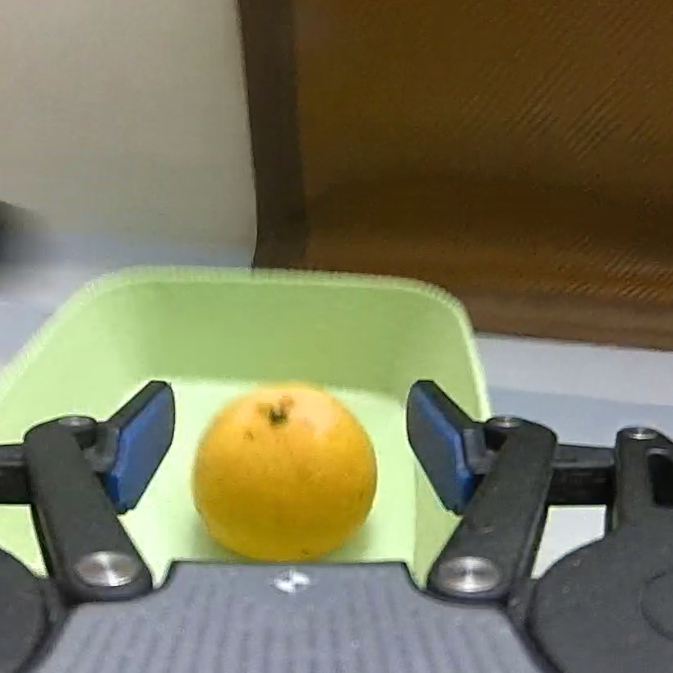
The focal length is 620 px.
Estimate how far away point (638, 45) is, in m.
0.297
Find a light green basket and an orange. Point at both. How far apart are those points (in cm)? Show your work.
Light green basket: at (217, 335), depth ~ 25.2 cm
Orange: at (285, 476), depth ~ 13.4 cm
Difference across the image ~ 3.4 cm
Depth difference = 25.2 - 13.4 = 11.8 cm
Distance = sqrt(difference across the image**2 + depth difference**2) = sqrt(3.4**2 + 11.8**2) = 12.3 cm
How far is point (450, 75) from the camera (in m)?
0.341
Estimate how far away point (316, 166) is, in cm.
39.7
